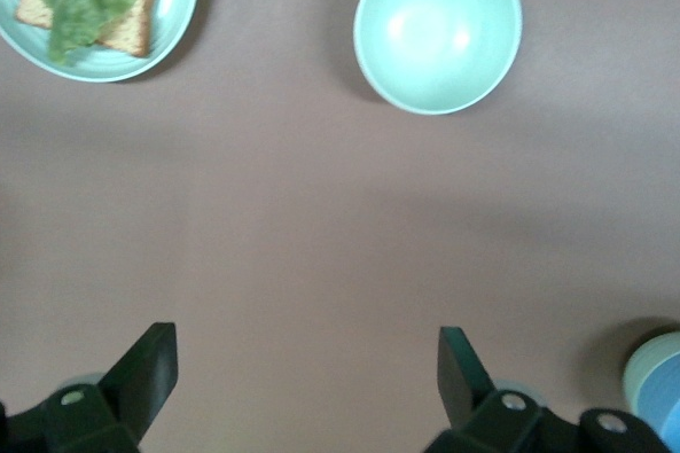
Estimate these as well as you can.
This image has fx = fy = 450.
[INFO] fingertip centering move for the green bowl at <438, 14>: 0.102 m right, then 0.193 m up.
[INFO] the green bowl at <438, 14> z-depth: 0.401 m.
